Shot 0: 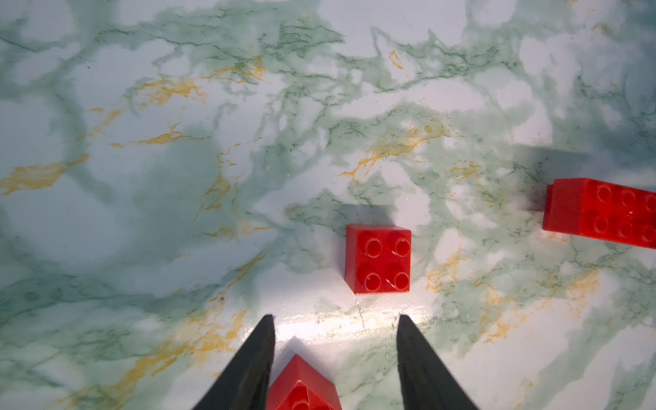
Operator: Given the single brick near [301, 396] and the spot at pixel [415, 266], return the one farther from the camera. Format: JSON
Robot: {"estimate": "spot at pixel [415, 266]"}
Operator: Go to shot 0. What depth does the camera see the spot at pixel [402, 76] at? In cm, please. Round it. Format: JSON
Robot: {"estimate_cm": 15}
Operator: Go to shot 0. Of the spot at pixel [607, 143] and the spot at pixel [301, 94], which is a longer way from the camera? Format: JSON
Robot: {"estimate": "spot at pixel [607, 143]"}
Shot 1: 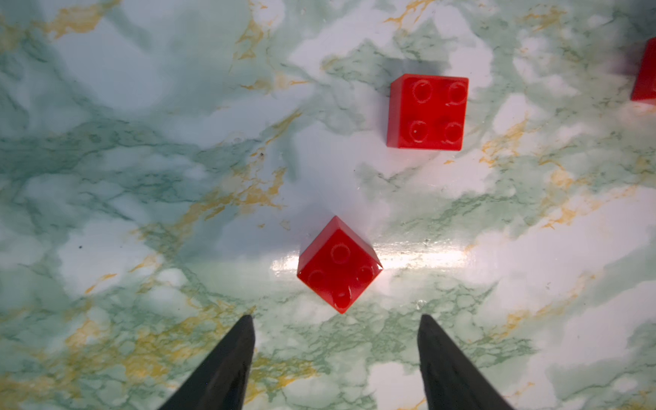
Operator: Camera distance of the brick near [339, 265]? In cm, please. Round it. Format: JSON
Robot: {"estimate_cm": 13}
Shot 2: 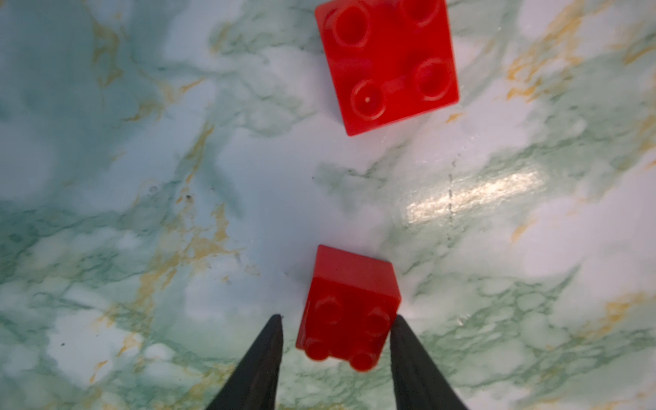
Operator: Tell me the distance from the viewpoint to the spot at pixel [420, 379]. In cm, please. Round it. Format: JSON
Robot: {"estimate_cm": 7}
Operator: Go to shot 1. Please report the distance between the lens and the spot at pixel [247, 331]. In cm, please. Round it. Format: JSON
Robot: {"estimate_cm": 9}
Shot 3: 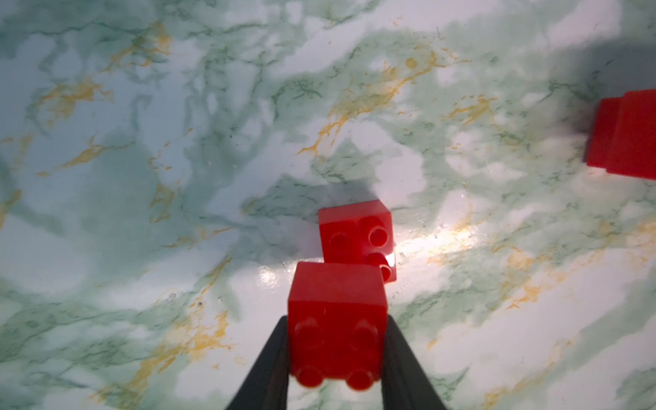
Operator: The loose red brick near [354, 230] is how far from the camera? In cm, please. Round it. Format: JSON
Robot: {"estimate_cm": 11}
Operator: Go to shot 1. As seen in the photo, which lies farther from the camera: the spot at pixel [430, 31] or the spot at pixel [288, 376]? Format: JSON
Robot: {"estimate": "spot at pixel [288, 376]"}
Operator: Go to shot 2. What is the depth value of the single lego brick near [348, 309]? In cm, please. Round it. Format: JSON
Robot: {"estimate_cm": 9}
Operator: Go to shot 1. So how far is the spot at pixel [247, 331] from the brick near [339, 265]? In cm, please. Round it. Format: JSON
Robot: {"estimate_cm": 5}
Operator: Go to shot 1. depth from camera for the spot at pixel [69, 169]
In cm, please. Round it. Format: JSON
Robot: {"estimate_cm": 13}
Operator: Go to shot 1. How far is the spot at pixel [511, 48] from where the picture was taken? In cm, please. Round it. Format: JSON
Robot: {"estimate_cm": 13}
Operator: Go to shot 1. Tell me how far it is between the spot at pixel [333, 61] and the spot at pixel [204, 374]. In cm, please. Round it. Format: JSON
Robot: {"estimate_cm": 13}
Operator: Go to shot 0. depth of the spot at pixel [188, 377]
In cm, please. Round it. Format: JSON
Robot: {"estimate_cm": 14}
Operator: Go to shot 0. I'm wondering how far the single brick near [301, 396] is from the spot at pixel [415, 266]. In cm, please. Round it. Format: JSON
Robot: {"estimate_cm": 9}
